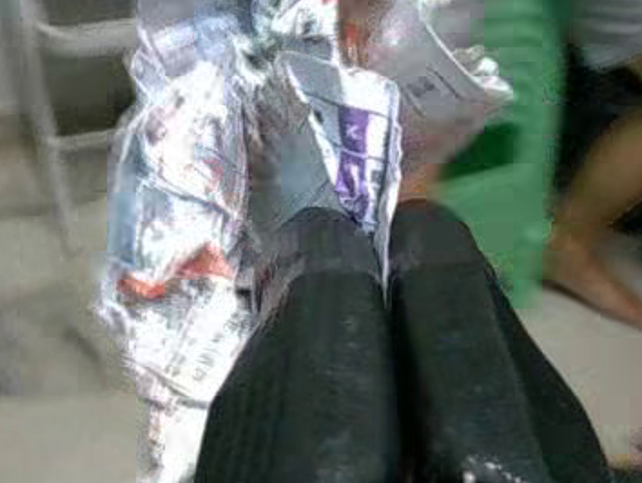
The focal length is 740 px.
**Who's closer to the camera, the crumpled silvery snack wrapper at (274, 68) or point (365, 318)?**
point (365, 318)

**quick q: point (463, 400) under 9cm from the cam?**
yes

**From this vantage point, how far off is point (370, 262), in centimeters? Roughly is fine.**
8

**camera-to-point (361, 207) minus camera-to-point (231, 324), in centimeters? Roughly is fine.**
-2

